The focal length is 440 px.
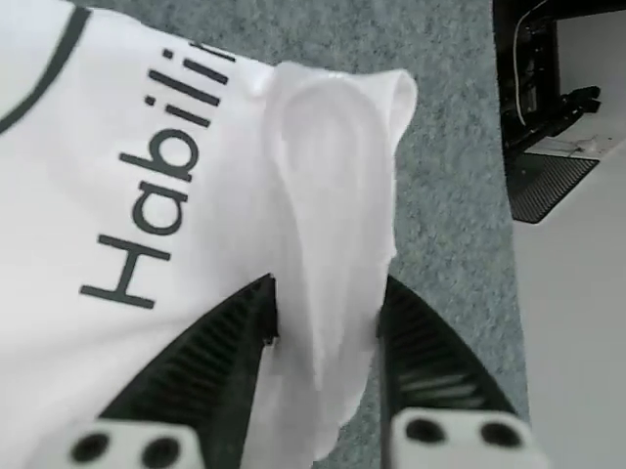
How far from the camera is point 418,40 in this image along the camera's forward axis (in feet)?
0.66

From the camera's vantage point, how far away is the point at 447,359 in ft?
0.32

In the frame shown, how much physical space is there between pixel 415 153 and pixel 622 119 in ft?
4.02

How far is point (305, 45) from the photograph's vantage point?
173 millimetres

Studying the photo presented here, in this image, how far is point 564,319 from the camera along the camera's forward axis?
73.1 centimetres

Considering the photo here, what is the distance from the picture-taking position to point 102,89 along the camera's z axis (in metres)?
0.13

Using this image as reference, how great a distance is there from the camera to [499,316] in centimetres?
29.7

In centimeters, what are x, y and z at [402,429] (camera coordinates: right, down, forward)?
(1.6, 3.5, 7.7)

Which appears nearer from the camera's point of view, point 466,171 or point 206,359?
point 206,359

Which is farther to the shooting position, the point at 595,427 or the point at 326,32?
the point at 595,427

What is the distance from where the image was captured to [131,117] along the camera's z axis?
13.6cm

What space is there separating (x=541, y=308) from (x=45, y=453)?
835mm

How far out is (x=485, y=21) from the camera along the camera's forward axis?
222 millimetres

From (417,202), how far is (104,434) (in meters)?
0.19

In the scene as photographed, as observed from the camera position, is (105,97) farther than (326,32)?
No

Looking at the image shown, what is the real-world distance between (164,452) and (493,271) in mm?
254

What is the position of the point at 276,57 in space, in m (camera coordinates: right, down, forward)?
(-0.012, -0.065, 0.167)
